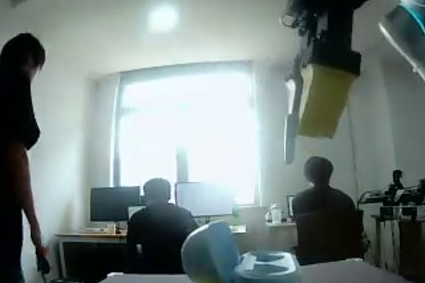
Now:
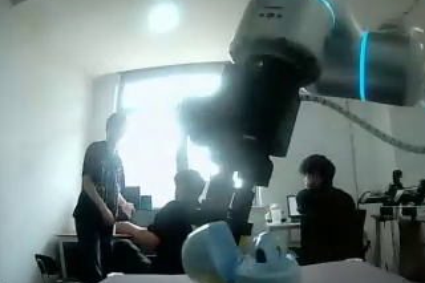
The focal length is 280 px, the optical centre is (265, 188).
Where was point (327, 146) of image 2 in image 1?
[326, 147]
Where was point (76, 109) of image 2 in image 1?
[76, 109]
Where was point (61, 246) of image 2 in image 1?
[61, 246]
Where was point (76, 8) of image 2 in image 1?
[76, 9]
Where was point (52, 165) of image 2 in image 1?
[52, 165]
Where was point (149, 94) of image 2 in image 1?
[149, 95]
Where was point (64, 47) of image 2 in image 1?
[64, 47]
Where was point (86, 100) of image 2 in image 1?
[87, 100]
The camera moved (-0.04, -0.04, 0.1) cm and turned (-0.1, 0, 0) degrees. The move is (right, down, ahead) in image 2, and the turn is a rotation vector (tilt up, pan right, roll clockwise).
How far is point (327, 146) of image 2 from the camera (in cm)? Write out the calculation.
Same point in image 1: (326, 147)
Lens distortion: small
Corrected for the turn = (326, 147) rotated by (0.1, 0, 0) degrees = (326, 147)
Parallax in x = 326 − 327 = -1 px, too small to triangulate
Depth by eye ≈ 292.7 cm
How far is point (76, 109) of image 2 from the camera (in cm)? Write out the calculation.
Same point in image 1: (76, 109)
Lens distortion: too large to triangulate
Depth by eye ≈ 227.6 cm
